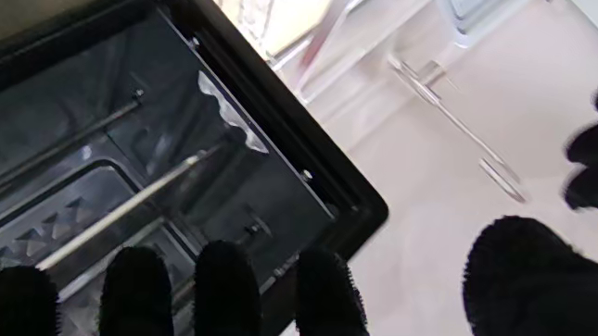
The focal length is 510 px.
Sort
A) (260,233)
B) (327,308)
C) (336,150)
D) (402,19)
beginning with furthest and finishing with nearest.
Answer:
(402,19) > (260,233) > (336,150) > (327,308)

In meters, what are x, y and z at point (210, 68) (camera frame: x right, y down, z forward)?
(-0.047, -0.052, 0.272)

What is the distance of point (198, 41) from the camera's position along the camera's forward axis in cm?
26.7

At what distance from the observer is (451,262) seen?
711 millimetres

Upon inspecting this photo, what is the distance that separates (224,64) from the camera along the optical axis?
0.267 m

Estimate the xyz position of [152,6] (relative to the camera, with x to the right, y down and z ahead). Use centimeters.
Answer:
(-7.3, -8.0, 25.6)

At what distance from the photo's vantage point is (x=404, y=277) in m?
0.678

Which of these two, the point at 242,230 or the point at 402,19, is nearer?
the point at 242,230

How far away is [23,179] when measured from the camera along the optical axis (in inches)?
12.94

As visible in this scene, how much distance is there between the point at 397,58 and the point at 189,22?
0.587 m

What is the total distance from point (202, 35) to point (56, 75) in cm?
7.4

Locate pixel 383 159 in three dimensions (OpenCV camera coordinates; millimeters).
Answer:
(120, -10, 738)

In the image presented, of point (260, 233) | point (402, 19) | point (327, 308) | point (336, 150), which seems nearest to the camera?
point (327, 308)

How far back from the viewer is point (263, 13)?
1.492 ft

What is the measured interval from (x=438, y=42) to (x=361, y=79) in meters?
0.164

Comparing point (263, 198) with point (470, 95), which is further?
point (470, 95)

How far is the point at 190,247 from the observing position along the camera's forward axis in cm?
37.9

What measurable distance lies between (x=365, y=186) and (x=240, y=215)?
97 mm

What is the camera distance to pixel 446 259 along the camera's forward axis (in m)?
0.710

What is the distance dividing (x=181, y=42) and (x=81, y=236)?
16.3 centimetres

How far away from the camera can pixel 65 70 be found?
9.79 inches

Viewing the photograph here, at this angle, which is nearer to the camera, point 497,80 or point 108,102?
point 108,102

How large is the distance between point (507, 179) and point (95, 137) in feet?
2.089
